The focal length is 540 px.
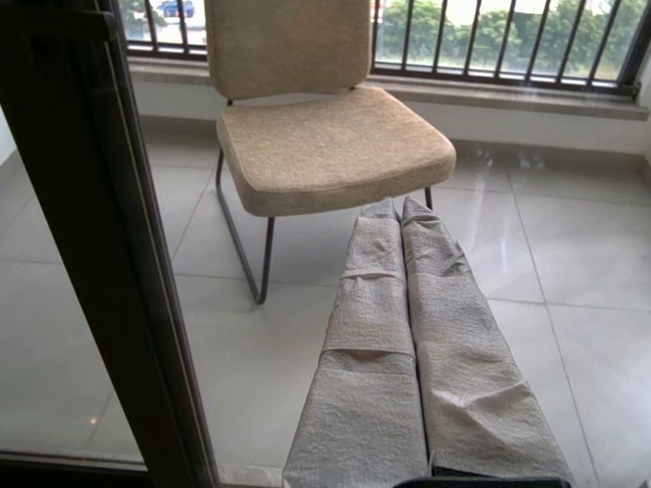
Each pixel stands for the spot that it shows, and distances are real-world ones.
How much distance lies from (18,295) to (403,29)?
1.589 m

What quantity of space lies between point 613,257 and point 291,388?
1158mm

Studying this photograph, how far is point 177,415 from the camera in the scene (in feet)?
2.868

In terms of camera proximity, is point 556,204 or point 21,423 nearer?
point 21,423

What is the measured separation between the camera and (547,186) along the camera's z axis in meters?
2.026

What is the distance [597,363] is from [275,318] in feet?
2.952

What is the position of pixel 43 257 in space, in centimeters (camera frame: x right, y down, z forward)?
(-87.3, 4.5, 171.2)

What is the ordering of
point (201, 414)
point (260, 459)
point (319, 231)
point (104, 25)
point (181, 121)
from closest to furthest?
point (104, 25) → point (201, 414) → point (260, 459) → point (319, 231) → point (181, 121)

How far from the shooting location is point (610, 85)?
81.41 inches

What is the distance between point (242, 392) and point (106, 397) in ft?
1.091

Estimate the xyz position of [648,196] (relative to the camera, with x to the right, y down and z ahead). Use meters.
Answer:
(1.240, -0.180, 1.989)

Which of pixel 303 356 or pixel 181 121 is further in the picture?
pixel 181 121

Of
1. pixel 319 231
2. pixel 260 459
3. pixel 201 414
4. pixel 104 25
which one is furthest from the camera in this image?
pixel 319 231

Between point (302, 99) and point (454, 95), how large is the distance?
652 millimetres

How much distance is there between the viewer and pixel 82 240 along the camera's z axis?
61.2 centimetres

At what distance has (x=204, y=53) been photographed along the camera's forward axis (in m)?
2.201

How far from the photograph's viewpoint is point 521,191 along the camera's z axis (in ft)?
6.543

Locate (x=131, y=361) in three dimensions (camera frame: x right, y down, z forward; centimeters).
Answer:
(-26.6, 16.5, 75.4)

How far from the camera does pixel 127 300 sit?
679mm

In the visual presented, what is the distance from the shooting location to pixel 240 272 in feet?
5.557

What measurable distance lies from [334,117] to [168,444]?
108.8 centimetres

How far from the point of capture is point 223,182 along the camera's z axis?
2036mm

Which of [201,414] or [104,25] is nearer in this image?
[104,25]
